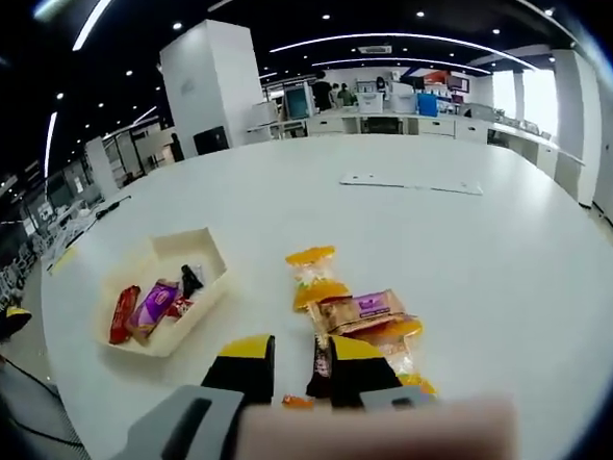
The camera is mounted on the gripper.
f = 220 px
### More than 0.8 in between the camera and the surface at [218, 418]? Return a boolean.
True

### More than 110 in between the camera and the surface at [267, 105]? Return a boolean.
False

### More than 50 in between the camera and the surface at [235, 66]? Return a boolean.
True

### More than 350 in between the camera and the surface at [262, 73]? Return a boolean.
False

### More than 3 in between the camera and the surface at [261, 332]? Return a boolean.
True

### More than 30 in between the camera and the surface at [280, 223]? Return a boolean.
False

